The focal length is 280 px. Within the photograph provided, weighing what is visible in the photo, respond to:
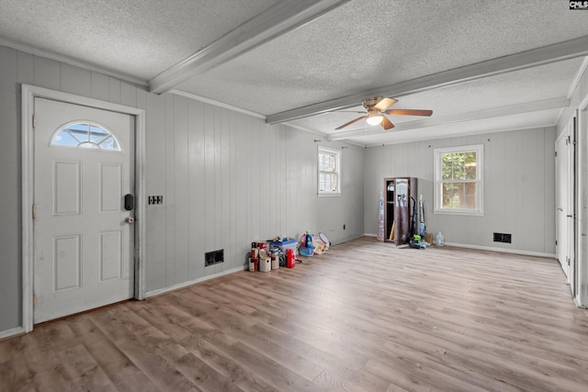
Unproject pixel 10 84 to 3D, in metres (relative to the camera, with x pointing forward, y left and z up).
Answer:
(2.44, 2.46, 0.97)

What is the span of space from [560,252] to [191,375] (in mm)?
5794

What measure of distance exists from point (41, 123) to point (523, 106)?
591 cm

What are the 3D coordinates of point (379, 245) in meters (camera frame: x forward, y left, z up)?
(6.42, -1.96, -1.13)

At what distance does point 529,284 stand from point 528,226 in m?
2.31

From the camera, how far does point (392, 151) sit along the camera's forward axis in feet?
23.5

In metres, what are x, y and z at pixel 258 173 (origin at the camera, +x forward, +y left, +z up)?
(4.73, 0.59, 0.39)

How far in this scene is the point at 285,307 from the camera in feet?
9.91

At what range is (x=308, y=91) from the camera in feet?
12.1

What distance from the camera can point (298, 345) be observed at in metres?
2.25

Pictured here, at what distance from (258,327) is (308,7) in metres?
2.57

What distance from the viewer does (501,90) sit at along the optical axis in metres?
3.57

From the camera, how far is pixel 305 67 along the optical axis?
2959 millimetres

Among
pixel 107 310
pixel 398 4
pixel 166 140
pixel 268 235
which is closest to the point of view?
pixel 398 4

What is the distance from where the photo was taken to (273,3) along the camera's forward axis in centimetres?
196

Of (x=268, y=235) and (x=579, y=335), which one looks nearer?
(x=579, y=335)

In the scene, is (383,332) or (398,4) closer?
(398,4)

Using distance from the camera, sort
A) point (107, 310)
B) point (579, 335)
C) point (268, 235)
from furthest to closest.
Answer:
point (268, 235), point (107, 310), point (579, 335)

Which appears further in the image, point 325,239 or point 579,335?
point 325,239

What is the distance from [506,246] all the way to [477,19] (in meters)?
5.15

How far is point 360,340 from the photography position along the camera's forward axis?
2330 mm

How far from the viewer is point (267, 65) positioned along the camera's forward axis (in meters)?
2.91

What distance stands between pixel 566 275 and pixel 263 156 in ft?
15.8
